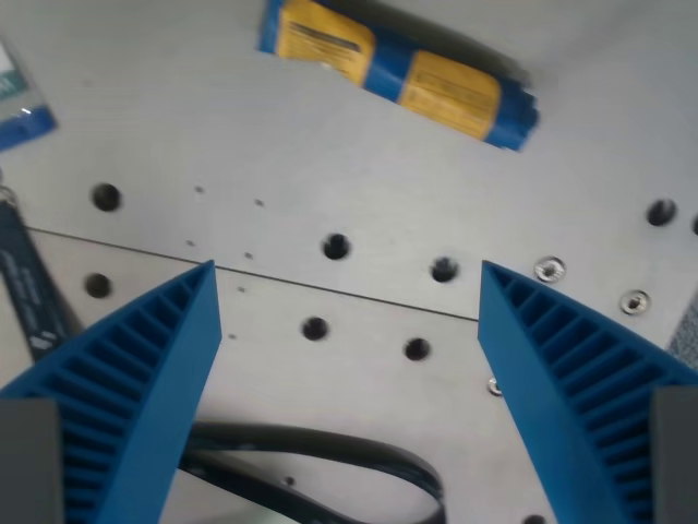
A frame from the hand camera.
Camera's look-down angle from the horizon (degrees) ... 64
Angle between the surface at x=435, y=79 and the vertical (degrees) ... 68
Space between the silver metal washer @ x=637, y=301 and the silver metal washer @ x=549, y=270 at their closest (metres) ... 0.04
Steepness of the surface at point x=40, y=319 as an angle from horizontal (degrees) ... 10
